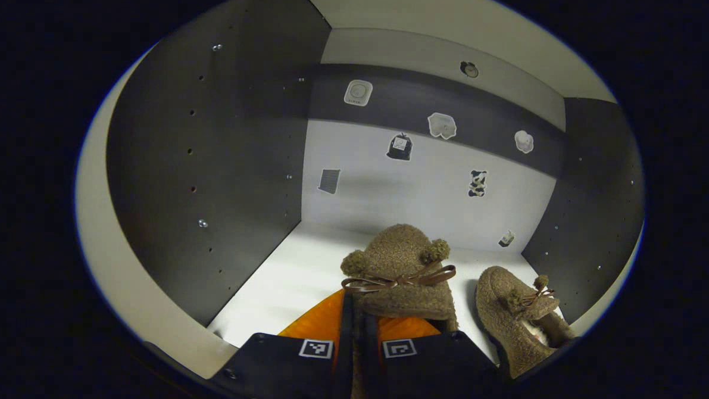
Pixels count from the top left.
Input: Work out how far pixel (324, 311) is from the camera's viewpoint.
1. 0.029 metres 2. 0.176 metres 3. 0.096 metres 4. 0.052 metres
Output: 3
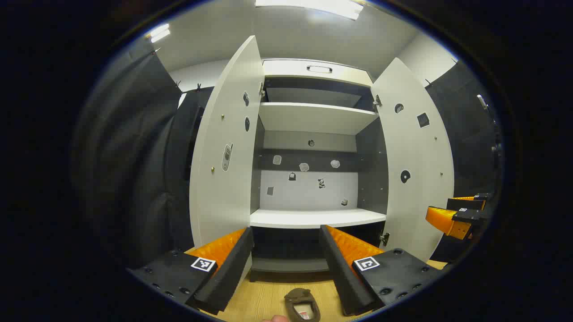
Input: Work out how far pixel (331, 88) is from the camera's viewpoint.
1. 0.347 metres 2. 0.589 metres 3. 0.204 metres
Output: 2
